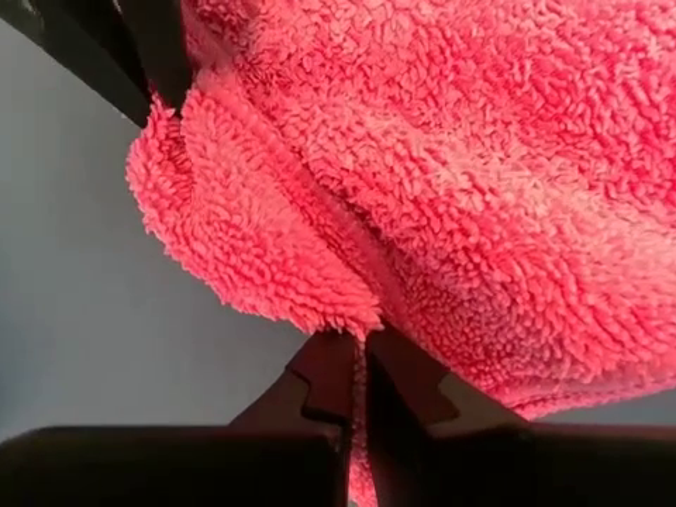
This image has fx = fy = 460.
shallower of the spot at pixel <111, 407> and the spot at pixel <672, 69>	the spot at pixel <672, 69>
the spot at pixel <314, 127> observed depth	10.4 cm
the spot at pixel <502, 375> camera range	10.2 cm
depth reading for the spot at pixel <297, 155>	10.4 cm
depth to the spot at pixel <569, 73>	9.6 cm
sensor-to-spot at pixel <165, 334> distance	11.2 cm
measured distance the spot at pixel <569, 73> to the spot at pixel <165, 334>	10.9 cm
